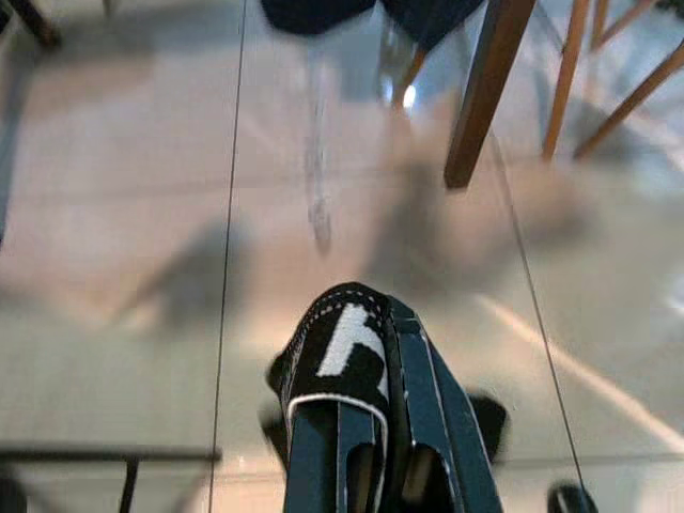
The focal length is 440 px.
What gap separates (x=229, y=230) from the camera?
855mm

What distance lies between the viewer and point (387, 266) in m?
0.817

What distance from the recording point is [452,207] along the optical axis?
85.5 cm

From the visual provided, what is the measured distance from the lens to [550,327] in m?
0.758

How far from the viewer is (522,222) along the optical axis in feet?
2.747

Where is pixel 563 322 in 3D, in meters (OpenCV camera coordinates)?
(0.386, 0.119, 0.763)

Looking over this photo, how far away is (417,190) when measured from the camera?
0.872m

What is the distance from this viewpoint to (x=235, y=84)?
99.8 cm

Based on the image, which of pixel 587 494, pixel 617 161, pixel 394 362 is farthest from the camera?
pixel 617 161

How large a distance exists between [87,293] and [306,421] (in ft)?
2.967

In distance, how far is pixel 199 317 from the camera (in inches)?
31.31

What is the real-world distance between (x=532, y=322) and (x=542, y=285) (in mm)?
74

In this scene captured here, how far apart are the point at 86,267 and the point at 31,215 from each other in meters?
0.180

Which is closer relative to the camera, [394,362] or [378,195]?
[394,362]

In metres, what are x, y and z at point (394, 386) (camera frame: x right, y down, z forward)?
(0.008, 0.021, 0.070)

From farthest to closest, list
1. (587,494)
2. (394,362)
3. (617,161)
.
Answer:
(617,161)
(587,494)
(394,362)

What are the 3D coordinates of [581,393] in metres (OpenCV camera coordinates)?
(0.388, 0.228, 0.707)

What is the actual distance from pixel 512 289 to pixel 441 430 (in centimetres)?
78.3

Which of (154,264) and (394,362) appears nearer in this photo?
(394,362)

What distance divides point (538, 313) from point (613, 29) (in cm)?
72.5

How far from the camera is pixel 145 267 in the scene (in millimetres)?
837

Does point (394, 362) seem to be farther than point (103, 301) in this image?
No

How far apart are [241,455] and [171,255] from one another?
39.3 centimetres
